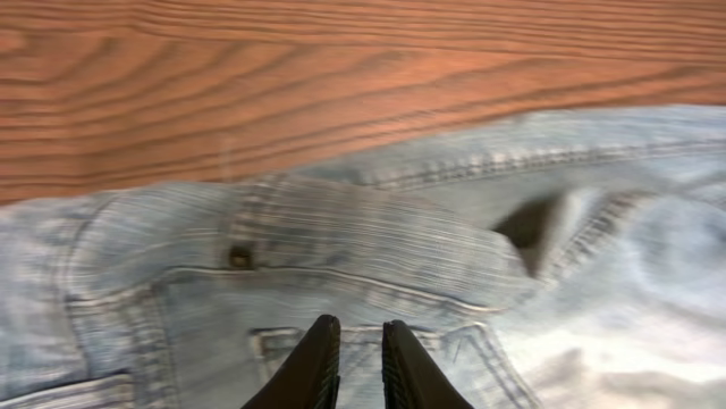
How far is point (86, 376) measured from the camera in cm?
17.0

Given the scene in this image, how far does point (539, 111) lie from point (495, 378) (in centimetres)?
14.9

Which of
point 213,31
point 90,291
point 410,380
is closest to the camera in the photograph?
point 410,380

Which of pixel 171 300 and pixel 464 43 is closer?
pixel 171 300

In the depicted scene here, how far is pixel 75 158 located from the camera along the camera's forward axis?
0.581 ft

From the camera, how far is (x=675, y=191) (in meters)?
0.215

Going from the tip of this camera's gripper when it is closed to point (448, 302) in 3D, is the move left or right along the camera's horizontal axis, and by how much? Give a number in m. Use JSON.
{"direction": "right", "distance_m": 0.045}

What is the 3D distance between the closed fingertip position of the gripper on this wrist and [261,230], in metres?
0.102

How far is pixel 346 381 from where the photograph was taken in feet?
0.602

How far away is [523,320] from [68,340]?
22.4 cm

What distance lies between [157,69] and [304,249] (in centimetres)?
11.8

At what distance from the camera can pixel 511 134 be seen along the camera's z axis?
8.09 inches

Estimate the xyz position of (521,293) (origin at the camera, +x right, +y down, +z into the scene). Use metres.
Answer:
(0.084, 0.047, 0.196)

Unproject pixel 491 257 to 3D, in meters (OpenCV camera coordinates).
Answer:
(0.067, 0.027, 0.193)

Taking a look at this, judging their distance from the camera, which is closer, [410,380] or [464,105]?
[410,380]

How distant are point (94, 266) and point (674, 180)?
0.316 meters

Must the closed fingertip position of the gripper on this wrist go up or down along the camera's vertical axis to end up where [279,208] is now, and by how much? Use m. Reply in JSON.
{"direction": "up", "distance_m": 0.032}

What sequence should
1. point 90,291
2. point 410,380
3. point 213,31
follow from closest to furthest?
point 410,380, point 90,291, point 213,31

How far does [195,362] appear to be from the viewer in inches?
6.95

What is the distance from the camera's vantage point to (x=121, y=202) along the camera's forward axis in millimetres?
176

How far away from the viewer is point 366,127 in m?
0.196

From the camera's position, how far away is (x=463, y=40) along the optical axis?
0.208 metres

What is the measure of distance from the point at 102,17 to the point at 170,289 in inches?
5.57

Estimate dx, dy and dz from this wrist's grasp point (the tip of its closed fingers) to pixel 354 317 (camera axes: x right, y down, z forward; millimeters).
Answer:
(-4, 23, 92)

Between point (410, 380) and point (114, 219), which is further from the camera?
point (114, 219)

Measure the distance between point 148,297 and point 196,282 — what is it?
0.023 metres

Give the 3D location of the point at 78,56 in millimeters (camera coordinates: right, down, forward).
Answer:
(-143, -74, 182)
